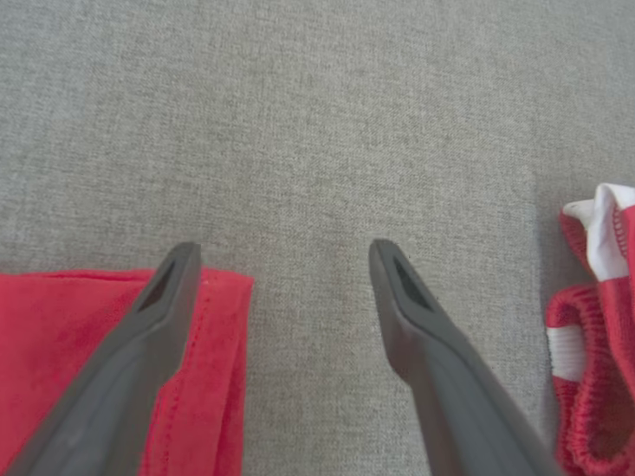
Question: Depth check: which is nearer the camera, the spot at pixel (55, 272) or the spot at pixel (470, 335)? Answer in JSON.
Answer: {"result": "spot at pixel (55, 272)"}

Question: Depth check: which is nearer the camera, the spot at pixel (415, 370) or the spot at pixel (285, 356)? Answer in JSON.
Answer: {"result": "spot at pixel (415, 370)"}

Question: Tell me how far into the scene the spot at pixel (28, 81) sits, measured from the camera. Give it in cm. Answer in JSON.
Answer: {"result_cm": 12.7}

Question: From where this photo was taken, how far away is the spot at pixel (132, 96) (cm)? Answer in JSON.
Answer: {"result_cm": 13.5}

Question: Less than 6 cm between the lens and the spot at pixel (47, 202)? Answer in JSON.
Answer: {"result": false}

